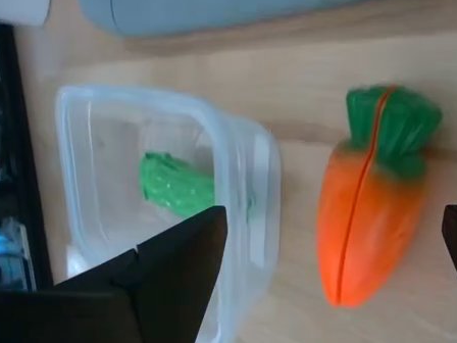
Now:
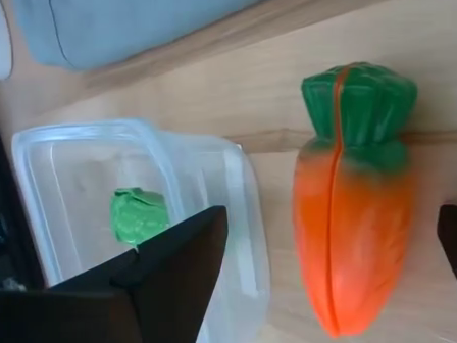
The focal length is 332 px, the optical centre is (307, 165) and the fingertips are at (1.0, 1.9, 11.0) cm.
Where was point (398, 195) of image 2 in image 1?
[411, 199]
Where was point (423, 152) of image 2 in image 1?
[438, 166]
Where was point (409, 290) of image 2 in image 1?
[405, 278]
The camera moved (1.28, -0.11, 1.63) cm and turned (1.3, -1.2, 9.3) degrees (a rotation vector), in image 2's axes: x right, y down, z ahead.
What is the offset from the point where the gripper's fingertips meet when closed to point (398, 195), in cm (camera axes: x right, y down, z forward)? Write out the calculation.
Same point in image 1: (411, 199)
Lens distortion: small
Without the rotation = (411, 199) rotated by (-1.3, 1.2, -9.3) degrees = (424, 189)
Shift in x = 424 - 398 = 26 px
Pixels from centre = 424 - 307 = 117 px
Depth = (focal length * move right - pixels from centre * move ahead) / shift = (332 * 1.28 - 117 * 1.63) / 26 = (424.96 - 190.71) / 26 = 234.25 / 26 = 9.0 cm
Right of the camera = (x - centre x) * depth / focal length = (398 - 307) * 9.0 / 332 = 2.5 cm
Down from the camera = (y - centre y) * depth / focal length = (195 - 165) * 9.0 / 332 = 0.8 cm
From the fingertips = (right, down, depth) - fingertips = (2.5, 0.8, 9.0) - (1.0, 1.9, 11.0) = (1.5, -1.1, -2.0) cm
Is that point where the fingertips would close? maybe
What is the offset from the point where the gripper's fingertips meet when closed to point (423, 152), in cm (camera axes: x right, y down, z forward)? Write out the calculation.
Same point in image 1: (438, 166)
Lens distortion: small
Without the rotation = (438, 166) rotated by (-1.3, 1.2, -9.3) degrees = (445, 152)
Shift in x = 445 - 423 = 22 px
Pixels from centre = 445 - 307 = 138 px
Depth = (focal length * move right - pixels from centre * move ahead) / shift = (332 * 1.28 - 138 * 1.63) / 22 = (424.96 - 224.94) / 22 = 200.02 / 22 = 9.1 cm
Right of the camera = (x - centre x) * depth / focal length = (423 - 307) * 9.1 / 332 = 3.2 cm
Down from the camera = (y - centre y) * depth / focal length = (152 - 165) * 9.1 / 332 = -0.4 cm
From the fingertips = (right, down, depth) - fingertips = (3.2, -0.4, 9.1) - (1.0, 1.9, 11.0) = (2.2, -2.3, -1.9) cm
Is that point where the fingertips would close? no
